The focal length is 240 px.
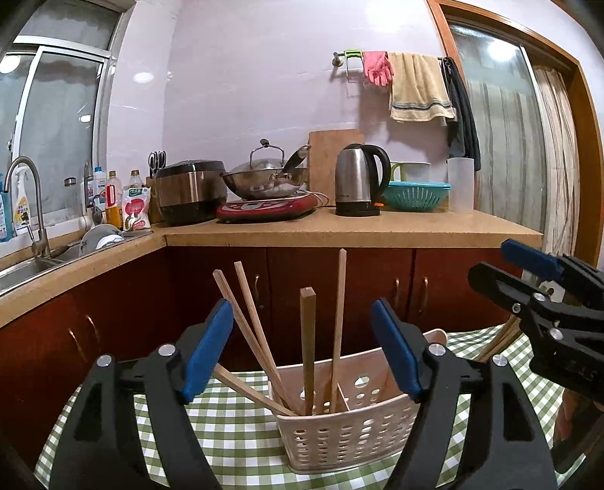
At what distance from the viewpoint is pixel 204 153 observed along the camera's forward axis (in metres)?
1.145

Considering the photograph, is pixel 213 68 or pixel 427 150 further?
pixel 213 68

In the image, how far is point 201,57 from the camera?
3.276 ft

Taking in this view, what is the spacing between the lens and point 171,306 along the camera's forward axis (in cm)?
67.1

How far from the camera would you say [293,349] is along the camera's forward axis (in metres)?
0.650

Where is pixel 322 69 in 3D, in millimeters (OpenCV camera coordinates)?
(96, -843, 901)

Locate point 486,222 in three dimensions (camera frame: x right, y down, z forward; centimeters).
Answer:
(55.6, -6.7, 55.2)

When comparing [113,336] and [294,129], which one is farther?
[294,129]

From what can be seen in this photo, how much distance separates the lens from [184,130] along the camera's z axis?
114.0cm

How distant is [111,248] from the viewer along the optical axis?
0.490 meters

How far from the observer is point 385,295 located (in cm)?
54.5

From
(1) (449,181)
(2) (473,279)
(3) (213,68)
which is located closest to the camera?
(2) (473,279)

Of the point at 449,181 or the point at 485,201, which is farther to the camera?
the point at 485,201

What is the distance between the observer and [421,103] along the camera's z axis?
0.779 metres

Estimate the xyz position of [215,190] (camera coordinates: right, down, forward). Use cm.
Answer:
(-32.5, -20.3, 82.7)

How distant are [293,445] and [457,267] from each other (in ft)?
1.720

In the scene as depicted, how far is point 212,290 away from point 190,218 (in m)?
0.281

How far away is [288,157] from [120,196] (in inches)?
31.37

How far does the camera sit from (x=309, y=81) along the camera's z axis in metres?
0.934

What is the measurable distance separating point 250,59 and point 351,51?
542mm

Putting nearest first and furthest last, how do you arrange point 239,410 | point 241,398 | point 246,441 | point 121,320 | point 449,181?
point 246,441, point 239,410, point 241,398, point 121,320, point 449,181

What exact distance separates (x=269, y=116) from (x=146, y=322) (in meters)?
1.016

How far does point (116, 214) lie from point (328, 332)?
0.927 meters
